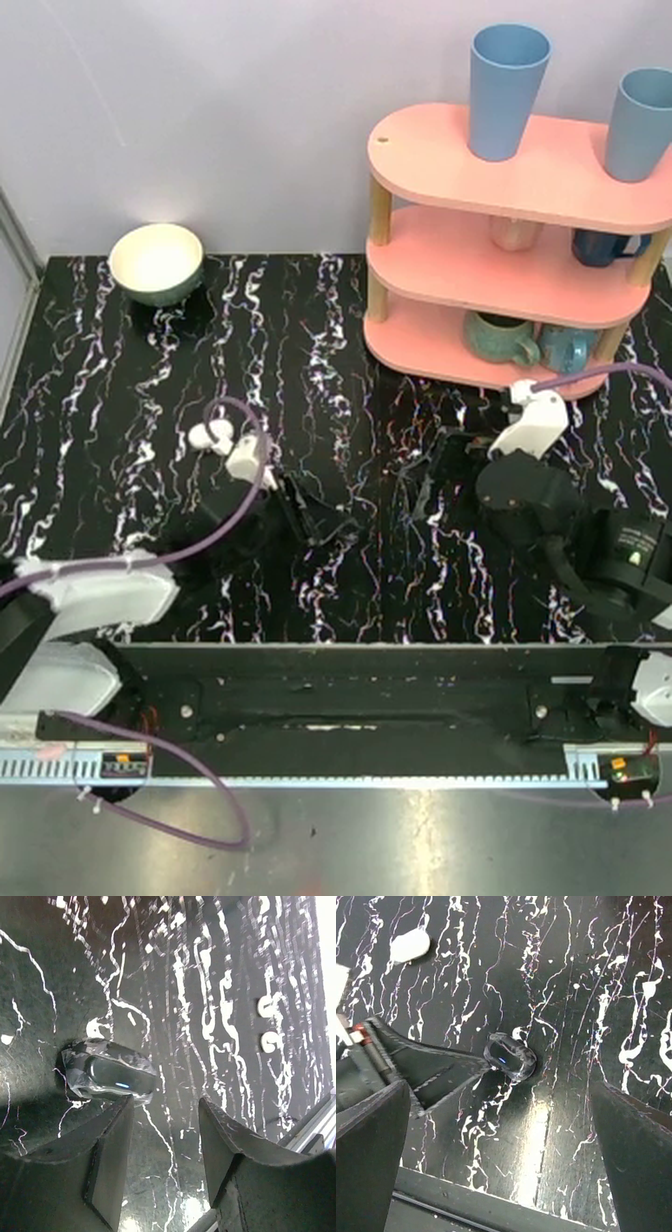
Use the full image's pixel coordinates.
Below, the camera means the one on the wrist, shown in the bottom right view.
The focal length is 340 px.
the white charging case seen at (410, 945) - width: 4.3 cm
